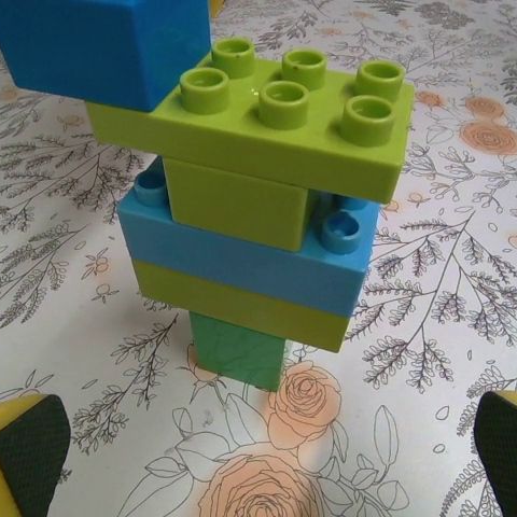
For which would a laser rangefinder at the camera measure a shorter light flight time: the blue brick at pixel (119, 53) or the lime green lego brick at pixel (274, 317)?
The blue brick
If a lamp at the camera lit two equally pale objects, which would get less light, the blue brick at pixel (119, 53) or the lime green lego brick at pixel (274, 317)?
The lime green lego brick
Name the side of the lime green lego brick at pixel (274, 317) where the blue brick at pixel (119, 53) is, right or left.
Left
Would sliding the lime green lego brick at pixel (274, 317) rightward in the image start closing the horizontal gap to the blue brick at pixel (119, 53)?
No
